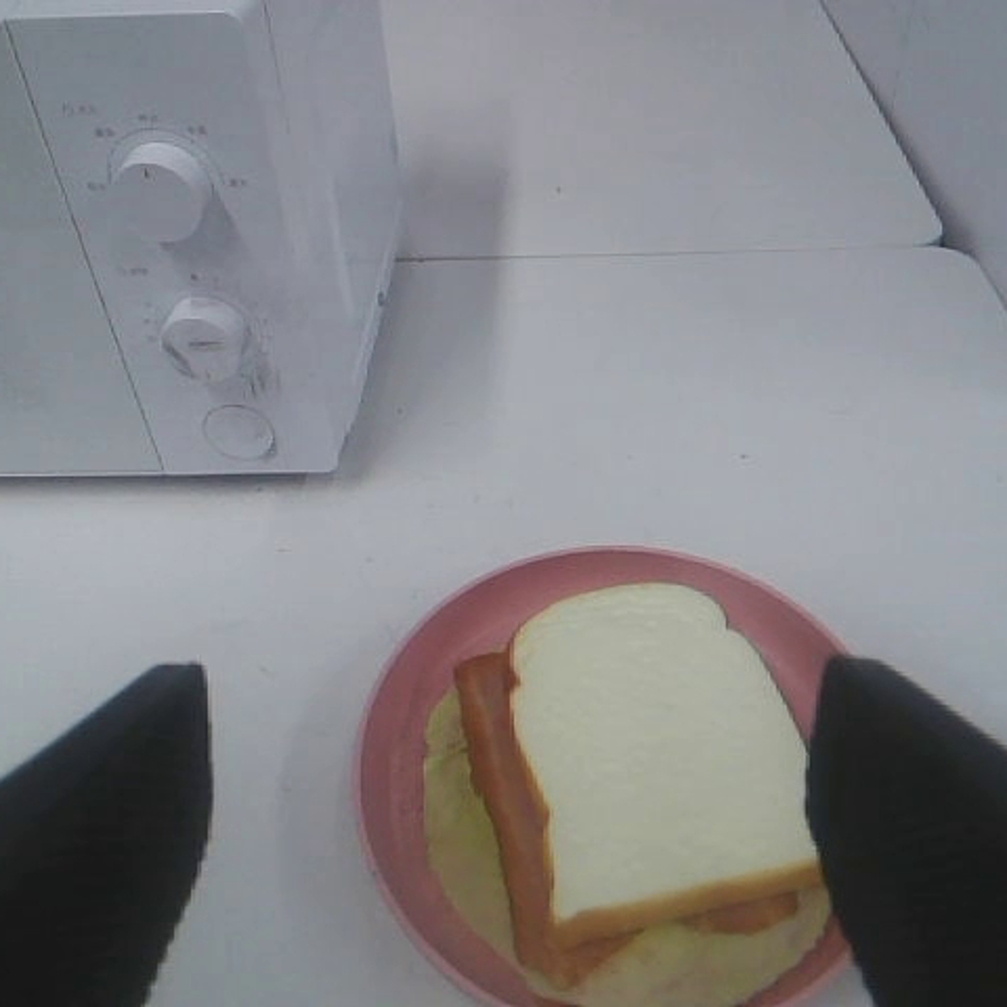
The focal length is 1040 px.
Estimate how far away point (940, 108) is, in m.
0.77
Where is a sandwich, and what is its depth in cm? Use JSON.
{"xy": [624, 745], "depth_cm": 38.0}
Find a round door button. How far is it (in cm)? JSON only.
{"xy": [162, 189], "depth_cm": 42.7}
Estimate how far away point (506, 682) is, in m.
0.41
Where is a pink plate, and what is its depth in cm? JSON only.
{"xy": [475, 624], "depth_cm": 46.1}
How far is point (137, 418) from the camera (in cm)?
53.0
